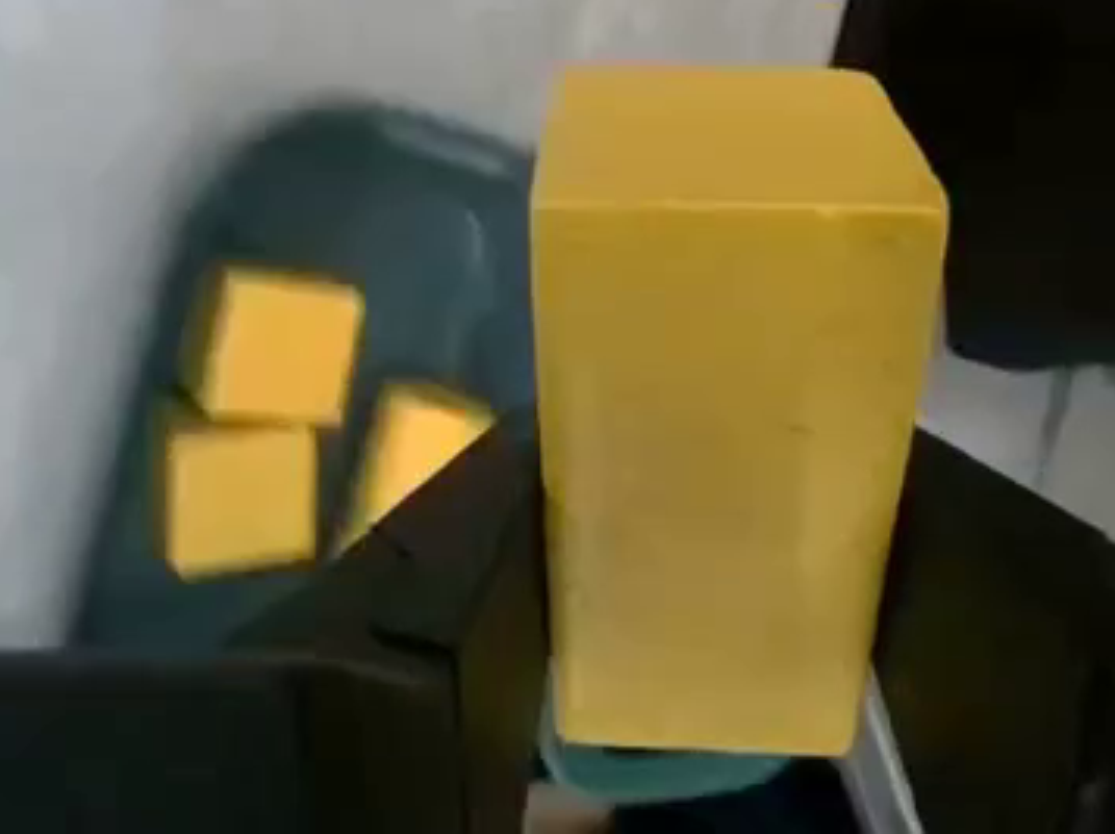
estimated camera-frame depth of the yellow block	8.2 cm
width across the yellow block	3.0 cm
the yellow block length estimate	6.6 cm
